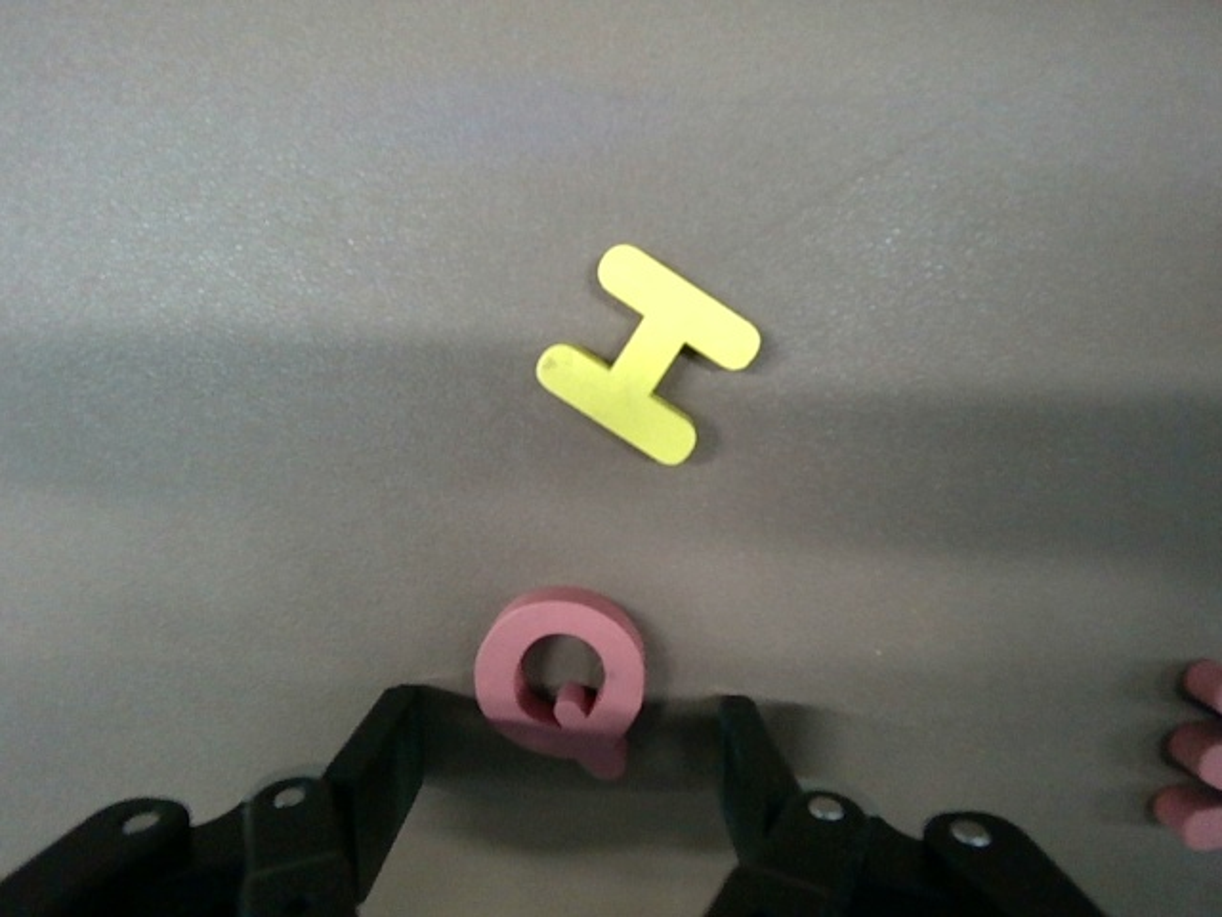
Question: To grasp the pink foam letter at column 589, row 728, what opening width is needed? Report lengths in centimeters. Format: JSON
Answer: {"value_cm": 3.1}

